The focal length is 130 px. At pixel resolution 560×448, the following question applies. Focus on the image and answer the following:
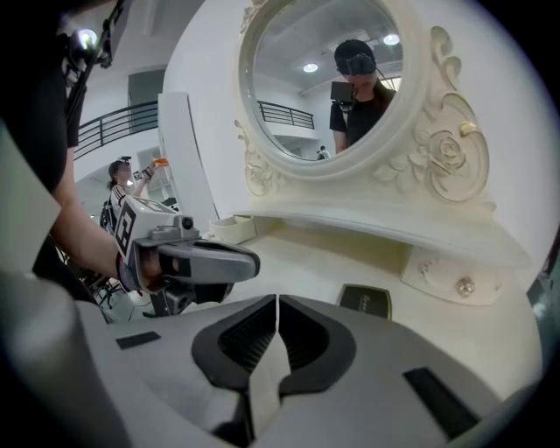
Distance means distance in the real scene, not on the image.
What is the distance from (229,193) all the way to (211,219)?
0.430 m

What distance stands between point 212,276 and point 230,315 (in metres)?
0.055

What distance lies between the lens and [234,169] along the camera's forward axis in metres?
0.635

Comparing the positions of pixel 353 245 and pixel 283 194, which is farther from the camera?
pixel 283 194

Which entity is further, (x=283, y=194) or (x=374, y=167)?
(x=283, y=194)

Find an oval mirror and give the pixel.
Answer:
(332, 79)

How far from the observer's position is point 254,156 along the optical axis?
429mm

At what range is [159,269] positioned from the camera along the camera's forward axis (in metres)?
0.117

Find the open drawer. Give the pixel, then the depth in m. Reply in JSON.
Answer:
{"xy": [233, 229], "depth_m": 0.363}

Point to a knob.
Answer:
(465, 285)

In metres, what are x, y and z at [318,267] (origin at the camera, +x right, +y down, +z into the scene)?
(0.072, 0.074, 0.237)

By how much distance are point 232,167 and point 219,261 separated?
2.180 feet

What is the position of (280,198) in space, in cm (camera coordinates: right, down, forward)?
(-0.1, -9.9, 43.2)

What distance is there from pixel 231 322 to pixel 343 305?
134mm

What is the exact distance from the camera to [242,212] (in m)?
0.391

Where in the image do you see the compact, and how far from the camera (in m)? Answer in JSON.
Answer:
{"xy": [366, 300], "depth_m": 0.134}

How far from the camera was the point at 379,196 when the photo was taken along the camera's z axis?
22.5cm

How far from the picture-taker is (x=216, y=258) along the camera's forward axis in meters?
0.111

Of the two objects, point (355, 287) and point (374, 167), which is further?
point (374, 167)

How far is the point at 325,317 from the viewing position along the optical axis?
6.5cm

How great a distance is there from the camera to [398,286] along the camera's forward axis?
149 mm
